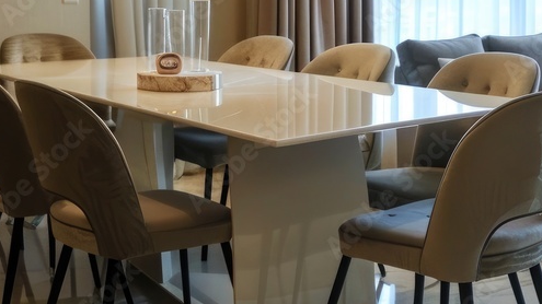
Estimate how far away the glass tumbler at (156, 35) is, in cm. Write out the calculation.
Endpoints: (155, 7), (155, 69)
True span ≈ 21.3 cm
Span in the image = 69 - 7 = 62 px
Focal length ≈ 960 px
Distance from the camera = focal length * true span / span in the image = 960 * 21.3 / 62 = 329.8 cm
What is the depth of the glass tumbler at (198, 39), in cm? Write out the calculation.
Endpoints: (199, 0), (199, 70)
True span ≈ 23.9 cm
Span in the image = 70 - 0 = 70 px
Distance from the camera = focal length * true span / span in the image = 960 * 23.9 / 70 = 327.8 cm
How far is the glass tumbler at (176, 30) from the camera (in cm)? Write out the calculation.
Endpoints: (179, 9), (181, 57)
True span ≈ 16.4 cm
Span in the image = sqrt((181 - 179)^2 + (57 - 9)^2) = 48 px
Distance from the camera = focal length * true span / span in the image = 960 * 16.4 / 48 = 328.0 cm
